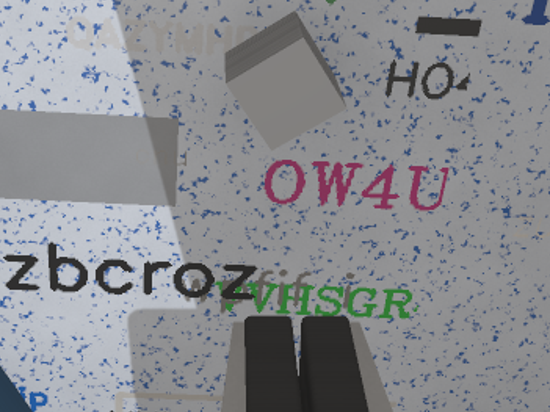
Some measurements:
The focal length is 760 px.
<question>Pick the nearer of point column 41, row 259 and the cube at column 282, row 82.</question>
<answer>cube at column 282, row 82</answer>
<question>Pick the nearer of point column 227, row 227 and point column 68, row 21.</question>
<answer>point column 68, row 21</answer>
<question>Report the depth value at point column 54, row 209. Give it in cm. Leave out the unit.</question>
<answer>26.9</answer>
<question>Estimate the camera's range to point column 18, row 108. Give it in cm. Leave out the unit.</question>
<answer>24.8</answer>
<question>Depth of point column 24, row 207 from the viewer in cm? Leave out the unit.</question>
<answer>26.8</answer>
